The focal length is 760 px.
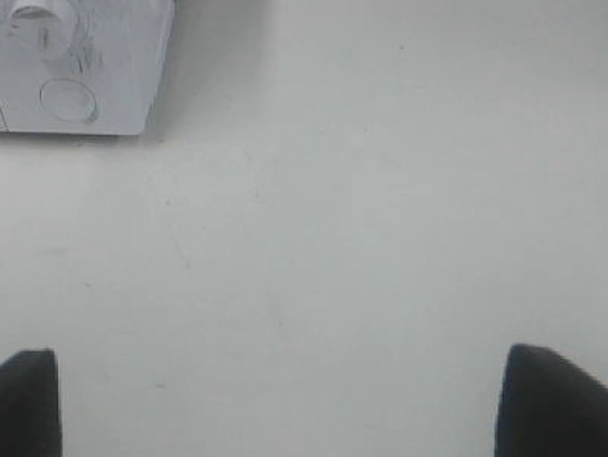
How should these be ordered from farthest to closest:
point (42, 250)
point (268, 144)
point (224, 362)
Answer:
1. point (268, 144)
2. point (42, 250)
3. point (224, 362)

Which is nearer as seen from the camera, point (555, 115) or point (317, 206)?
point (317, 206)

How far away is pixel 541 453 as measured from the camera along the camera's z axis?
0.107 m

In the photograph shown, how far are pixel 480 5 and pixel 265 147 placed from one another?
26.1 cm

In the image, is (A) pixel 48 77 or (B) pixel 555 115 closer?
(A) pixel 48 77

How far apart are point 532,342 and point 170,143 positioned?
273 millimetres

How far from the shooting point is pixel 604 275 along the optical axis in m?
0.475

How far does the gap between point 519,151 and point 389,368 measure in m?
0.208

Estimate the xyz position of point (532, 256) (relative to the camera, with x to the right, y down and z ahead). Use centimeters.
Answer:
(14.2, 1.7, 48.3)

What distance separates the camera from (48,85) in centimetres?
48.3

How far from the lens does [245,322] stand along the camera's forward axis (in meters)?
0.442

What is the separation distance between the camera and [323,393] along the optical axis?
41.4 centimetres

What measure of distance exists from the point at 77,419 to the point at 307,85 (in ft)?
1.005

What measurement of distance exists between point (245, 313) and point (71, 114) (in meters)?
0.183

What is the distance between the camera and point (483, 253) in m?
0.483

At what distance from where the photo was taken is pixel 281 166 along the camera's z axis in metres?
0.527

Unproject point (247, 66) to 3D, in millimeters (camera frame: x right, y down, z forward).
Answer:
(-45, -128, 600)

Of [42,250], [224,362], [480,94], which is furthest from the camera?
[480,94]

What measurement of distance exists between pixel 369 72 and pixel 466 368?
26.6 centimetres

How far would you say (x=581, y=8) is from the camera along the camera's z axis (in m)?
0.670

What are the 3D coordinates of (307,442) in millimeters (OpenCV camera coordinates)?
(1, 109, 396)

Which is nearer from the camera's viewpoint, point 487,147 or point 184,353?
point 184,353

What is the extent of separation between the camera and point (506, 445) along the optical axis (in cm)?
12.0
